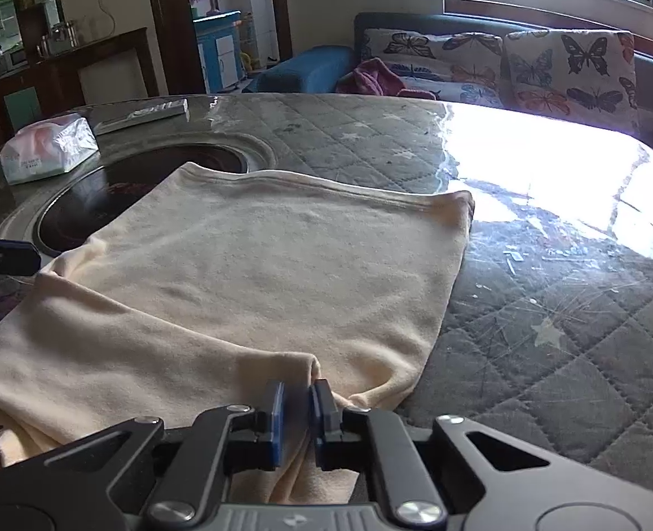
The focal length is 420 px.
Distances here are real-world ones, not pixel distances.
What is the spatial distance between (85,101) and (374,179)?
2.855 meters

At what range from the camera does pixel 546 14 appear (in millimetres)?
1647

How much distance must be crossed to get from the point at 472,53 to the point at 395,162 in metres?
1.489

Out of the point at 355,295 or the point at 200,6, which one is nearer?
the point at 355,295

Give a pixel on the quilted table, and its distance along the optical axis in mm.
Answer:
(577, 327), 217 mm

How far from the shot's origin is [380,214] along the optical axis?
0.311 metres

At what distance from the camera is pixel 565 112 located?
1.456 m

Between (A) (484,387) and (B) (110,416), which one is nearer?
(B) (110,416)

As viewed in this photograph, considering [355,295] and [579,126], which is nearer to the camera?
[355,295]

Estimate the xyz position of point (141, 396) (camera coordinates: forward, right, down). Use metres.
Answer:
(0.164, -0.080, 0.057)

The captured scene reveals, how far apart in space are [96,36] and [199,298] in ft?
9.392

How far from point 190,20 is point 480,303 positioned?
8.912 feet

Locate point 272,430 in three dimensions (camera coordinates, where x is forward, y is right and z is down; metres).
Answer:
(0.094, -0.013, 0.039)

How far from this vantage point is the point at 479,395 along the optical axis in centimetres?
18.8

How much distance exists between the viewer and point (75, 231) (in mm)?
352

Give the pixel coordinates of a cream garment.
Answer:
(250, 287)

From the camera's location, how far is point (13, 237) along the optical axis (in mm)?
356

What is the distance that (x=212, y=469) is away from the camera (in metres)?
0.065

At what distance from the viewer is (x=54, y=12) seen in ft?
7.675
